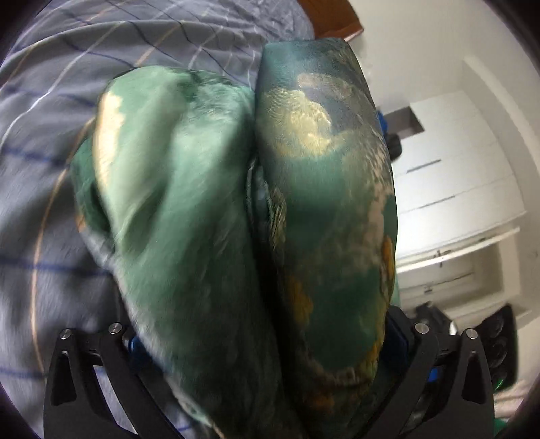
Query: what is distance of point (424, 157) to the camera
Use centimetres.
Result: 179.3 cm.
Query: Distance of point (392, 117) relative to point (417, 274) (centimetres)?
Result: 203.6 cm.
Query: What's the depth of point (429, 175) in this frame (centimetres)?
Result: 174.9 cm.
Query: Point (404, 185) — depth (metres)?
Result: 1.922 m.
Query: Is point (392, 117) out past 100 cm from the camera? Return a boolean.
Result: True
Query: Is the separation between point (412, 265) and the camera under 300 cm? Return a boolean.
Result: True
